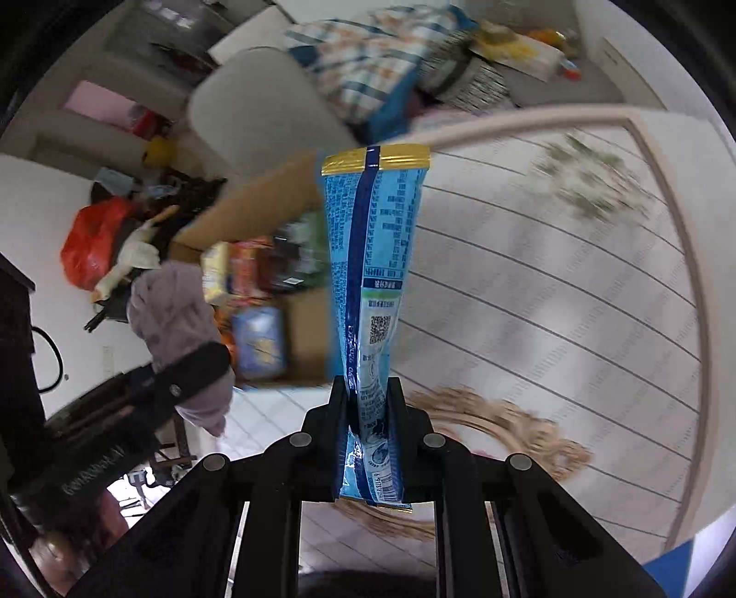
Query: Which one is deeper in the image, the spot at pixel (338, 73) or the spot at pixel (332, 331)?
(A) the spot at pixel (332, 331) (B) the spot at pixel (338, 73)
Result: B
Query: Give me the range from the camera to the spot at pixel (492, 298).
(A) 54.0 cm (B) 28.8 cm
Result: B
Query: The spot at pixel (562, 425) is how far from the spot at pixel (338, 73)?
(A) 95.5 cm (B) 57.2 cm
Result: A
Query: distance camera the spot at pixel (214, 299)
(A) 94.4 cm (B) 44.1 cm
Result: B
Query: Now determine: the spot at pixel (562, 425) or the spot at pixel (533, 216), which is farther from the camera?
(A) the spot at pixel (533, 216) (B) the spot at pixel (562, 425)
Result: A
Query: how far the spot at pixel (240, 238) from the spot at pixel (492, 298)
(A) 72.2 cm (B) 22.6 cm (C) 40.4 cm
Result: C
